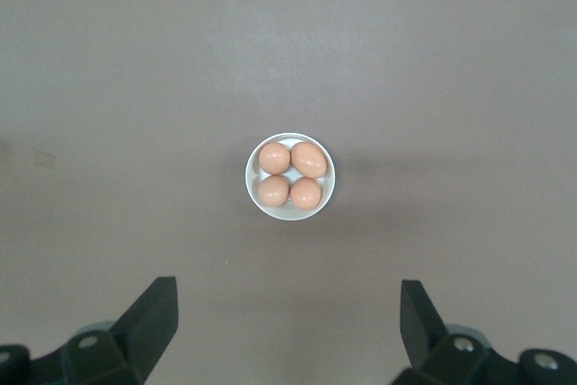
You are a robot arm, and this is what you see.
Relative to my fingertips, how far to the side is the brown egg @ (307, 158)?
Answer: right: 1 millimetre
left or right of the jaws: the bowl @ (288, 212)
Answer: left
How far back from the lens is the brown egg @ (307, 158)?
Answer: 507 millimetres
Along the approach axis only, how far from the fingertips to the bowl?
Answer: 353 millimetres
